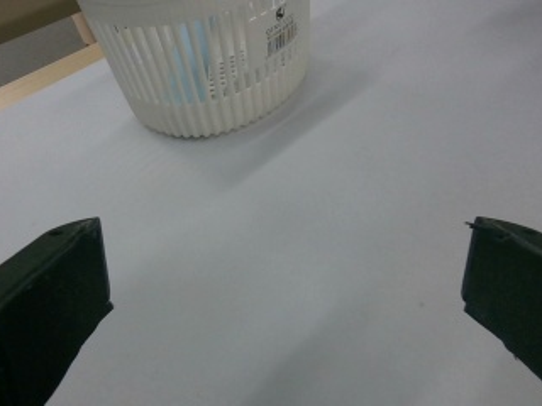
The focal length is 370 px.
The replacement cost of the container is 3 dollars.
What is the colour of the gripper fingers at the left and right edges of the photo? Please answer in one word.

Black

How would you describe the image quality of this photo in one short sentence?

The image is somewhat soft and grainy.

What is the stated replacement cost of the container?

3 dollars

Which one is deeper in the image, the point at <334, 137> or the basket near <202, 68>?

point at <334, 137>

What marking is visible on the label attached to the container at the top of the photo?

A barcode

